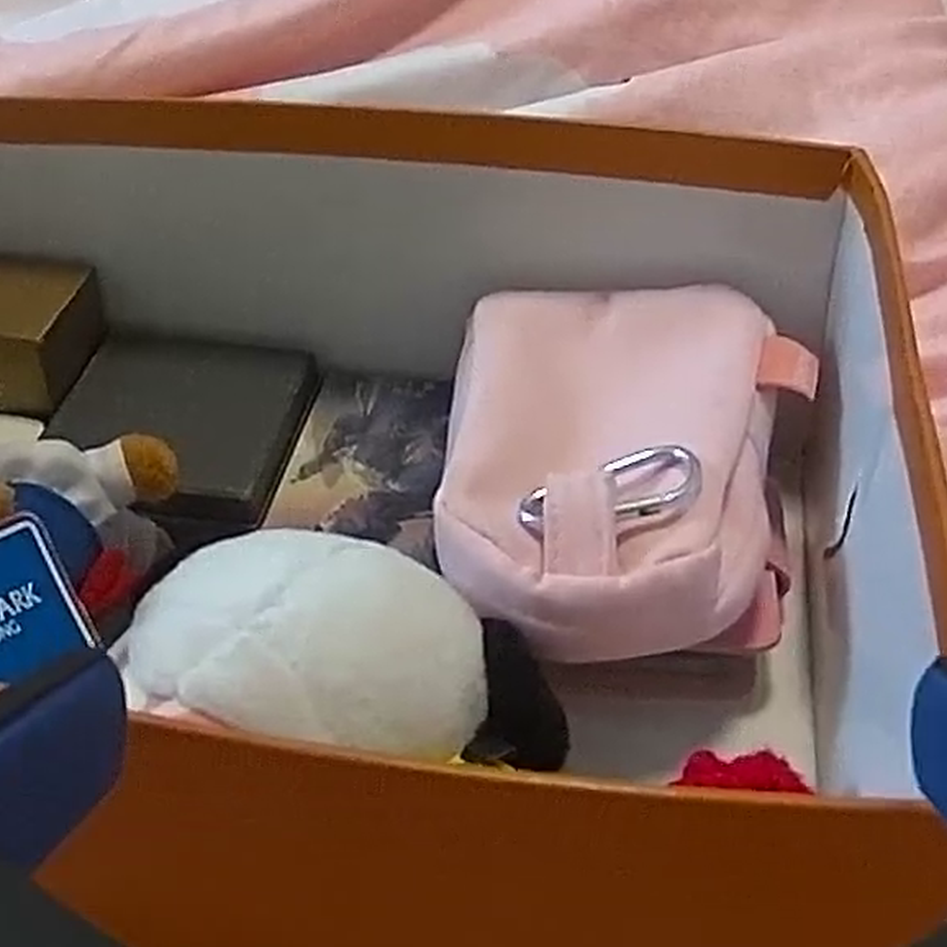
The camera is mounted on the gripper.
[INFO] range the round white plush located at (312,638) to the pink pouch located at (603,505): 7 cm
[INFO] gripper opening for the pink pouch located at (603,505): 8 cm
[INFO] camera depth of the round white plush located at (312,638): 25 cm
